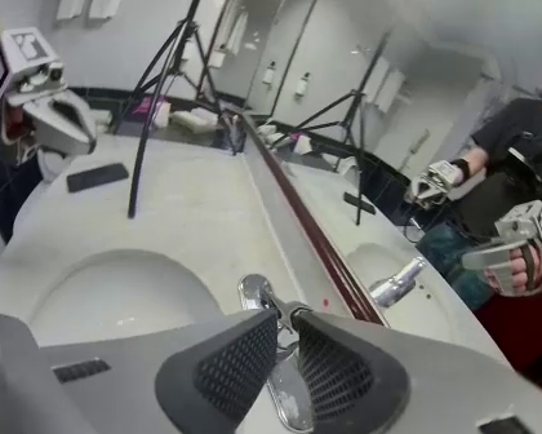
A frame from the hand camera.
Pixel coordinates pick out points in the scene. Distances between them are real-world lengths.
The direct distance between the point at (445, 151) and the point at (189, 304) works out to 1.939 metres.
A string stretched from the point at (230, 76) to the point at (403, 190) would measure 1.636 metres.
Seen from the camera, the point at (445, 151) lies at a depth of 1.199 metres.
